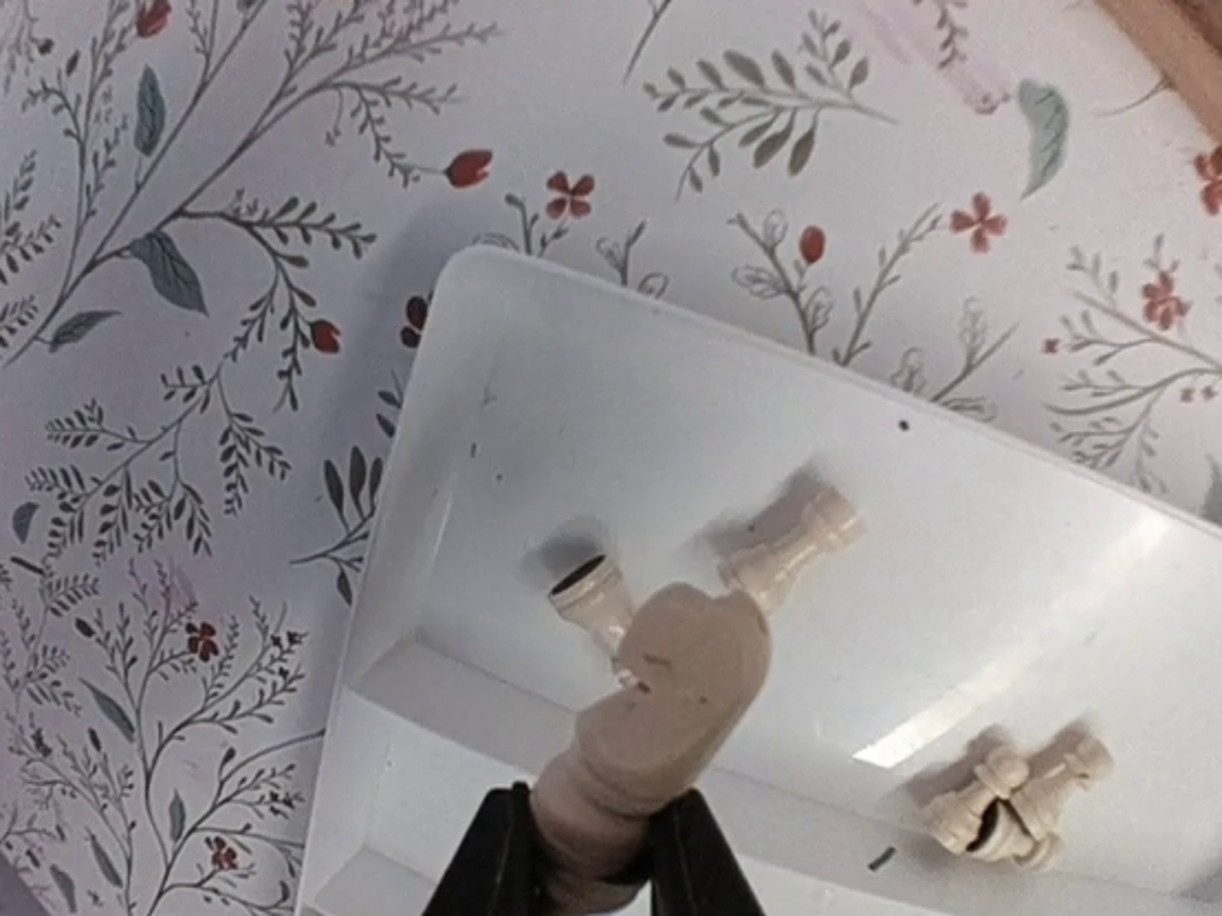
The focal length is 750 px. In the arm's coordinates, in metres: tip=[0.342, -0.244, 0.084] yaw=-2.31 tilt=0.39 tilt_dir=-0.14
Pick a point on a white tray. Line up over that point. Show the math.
White tray: at (1024, 597)
Where the gripper would land: (673, 618)
Gap right in the image ≈ 0.082 m
Gap up in the image ≈ 0.008 m
Image right, in the arm's axes = (cos(yaw), sin(yaw)) = (cos(-2.31), sin(-2.31)) = (-0.674, -0.739)
Image up, in the arm's axes = (-sin(yaw), cos(yaw)) = (0.739, -0.674)
Move = gap right · image right + gap up · image up = 0.082 · (-0.674, -0.739) + 0.008 · (0.739, -0.674) = (-0.049, -0.066) m
Target = tip + move = (0.342, -0.244) + (-0.049, -0.066) = (0.293, -0.310) m
Length of the move = √((-0.049)² + (-0.066)²) = 0.082 m
Lined up already (within 0.02 m)? 0.082 ≥ 0.02, so no
